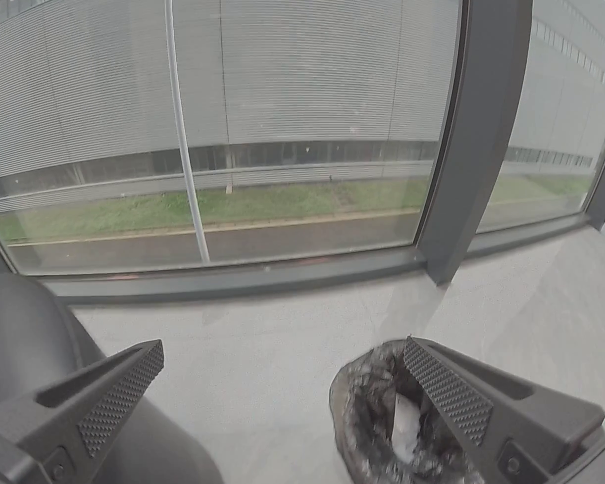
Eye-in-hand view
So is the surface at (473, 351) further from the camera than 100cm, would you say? no
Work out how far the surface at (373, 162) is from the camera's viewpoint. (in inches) 25.7
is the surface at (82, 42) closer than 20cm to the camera no
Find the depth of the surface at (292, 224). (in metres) 0.717
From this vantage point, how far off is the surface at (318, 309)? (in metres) 0.706
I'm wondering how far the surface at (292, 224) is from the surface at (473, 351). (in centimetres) 60.8
